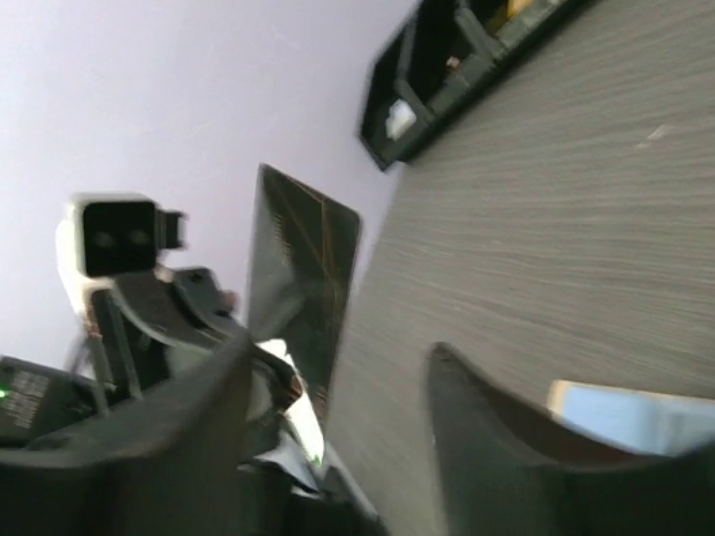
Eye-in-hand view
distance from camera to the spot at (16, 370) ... 280mm.
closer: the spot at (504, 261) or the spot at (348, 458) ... The spot at (504, 261).
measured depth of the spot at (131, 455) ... 68mm.
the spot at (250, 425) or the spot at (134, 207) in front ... The spot at (250, 425).
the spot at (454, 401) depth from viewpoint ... 114mm.
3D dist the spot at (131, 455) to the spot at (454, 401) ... 68mm.
